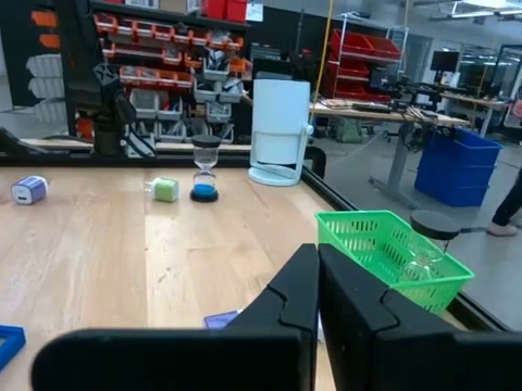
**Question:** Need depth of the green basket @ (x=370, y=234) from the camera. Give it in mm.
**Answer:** 461mm

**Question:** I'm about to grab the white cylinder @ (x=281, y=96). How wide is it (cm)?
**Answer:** 9.9cm

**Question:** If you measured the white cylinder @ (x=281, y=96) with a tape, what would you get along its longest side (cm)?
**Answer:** 14.7cm

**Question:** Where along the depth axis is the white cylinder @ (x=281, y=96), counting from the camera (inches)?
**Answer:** 24.2in

